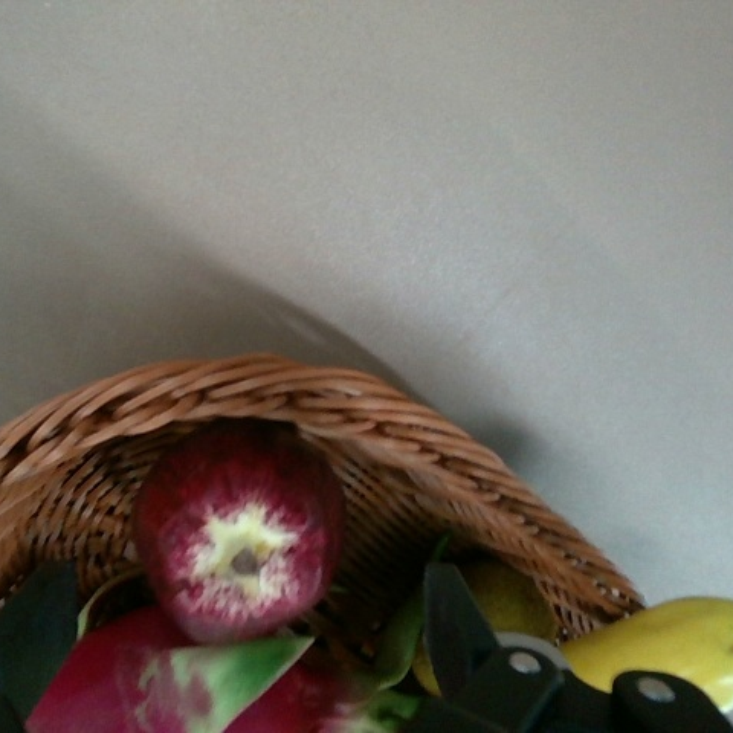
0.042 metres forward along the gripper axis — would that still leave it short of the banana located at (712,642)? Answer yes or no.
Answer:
no
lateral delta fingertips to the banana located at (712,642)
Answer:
About 15.4 centimetres to the right.
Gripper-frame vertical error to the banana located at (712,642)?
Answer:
The gripper should go 3.1 centimetres down.
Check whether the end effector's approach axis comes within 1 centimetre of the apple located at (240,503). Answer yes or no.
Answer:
no
